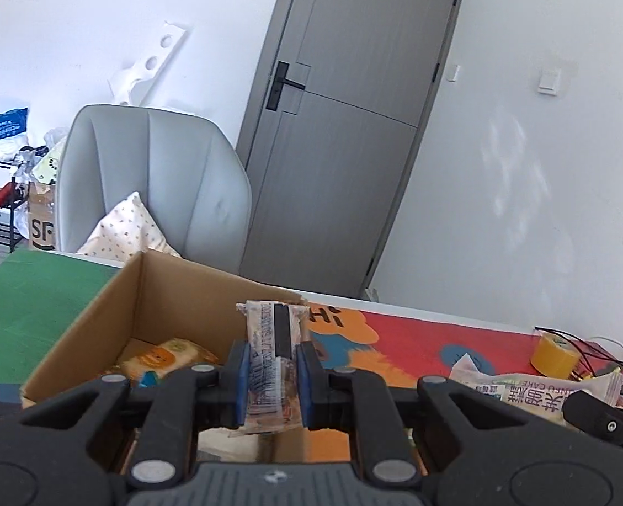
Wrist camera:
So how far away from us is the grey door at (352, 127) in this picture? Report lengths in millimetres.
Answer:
Approximately 1888 mm.
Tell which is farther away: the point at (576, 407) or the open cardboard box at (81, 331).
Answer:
Probably the open cardboard box at (81, 331).
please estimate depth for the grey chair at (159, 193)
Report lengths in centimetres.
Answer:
88.3 cm or so.
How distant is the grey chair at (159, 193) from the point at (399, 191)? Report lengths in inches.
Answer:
I get 55.8 in.
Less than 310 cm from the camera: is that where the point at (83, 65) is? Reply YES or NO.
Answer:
YES
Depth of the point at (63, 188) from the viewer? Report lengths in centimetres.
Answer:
65.5 cm or so.
